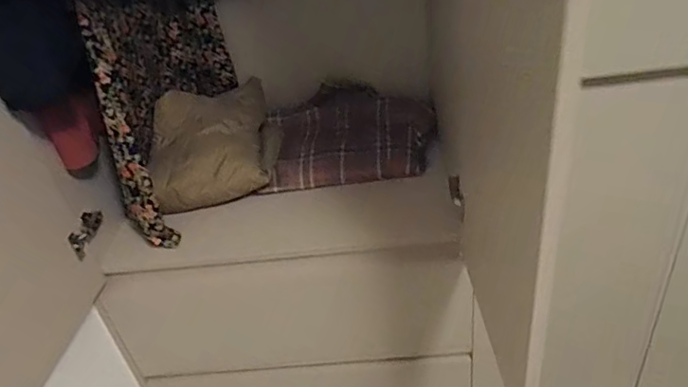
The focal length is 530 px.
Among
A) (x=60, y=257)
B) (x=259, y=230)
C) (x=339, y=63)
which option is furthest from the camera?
(x=339, y=63)

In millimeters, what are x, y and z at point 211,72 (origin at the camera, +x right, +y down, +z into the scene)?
(-366, -335, 1465)

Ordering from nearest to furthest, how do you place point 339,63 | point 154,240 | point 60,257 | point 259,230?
1. point 60,257
2. point 154,240
3. point 259,230
4. point 339,63

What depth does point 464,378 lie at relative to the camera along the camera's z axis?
1327mm

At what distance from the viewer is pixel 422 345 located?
1273 millimetres

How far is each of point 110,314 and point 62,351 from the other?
0.18 meters

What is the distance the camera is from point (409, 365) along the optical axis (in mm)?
1334

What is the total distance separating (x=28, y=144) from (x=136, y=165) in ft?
0.65

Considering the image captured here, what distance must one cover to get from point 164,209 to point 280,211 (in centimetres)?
26.9

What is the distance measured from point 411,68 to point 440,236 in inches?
20.52

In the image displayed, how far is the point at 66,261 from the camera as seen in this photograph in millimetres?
1052

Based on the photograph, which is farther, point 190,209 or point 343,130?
point 343,130

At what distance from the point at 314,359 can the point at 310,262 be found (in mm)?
281

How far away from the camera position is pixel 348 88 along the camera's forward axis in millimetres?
1509

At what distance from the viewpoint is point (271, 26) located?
1442mm

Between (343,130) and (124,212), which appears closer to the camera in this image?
(124,212)

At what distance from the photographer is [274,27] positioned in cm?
144.6

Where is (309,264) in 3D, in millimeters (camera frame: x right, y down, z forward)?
(-85, 173, 1295)

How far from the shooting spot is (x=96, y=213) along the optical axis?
1124 millimetres

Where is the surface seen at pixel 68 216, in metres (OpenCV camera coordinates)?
(-0.542, 0.046, 1.042)

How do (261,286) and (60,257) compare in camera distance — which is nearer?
(60,257)

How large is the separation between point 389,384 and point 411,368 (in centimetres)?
11.3

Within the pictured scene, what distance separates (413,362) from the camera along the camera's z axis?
1.32 m
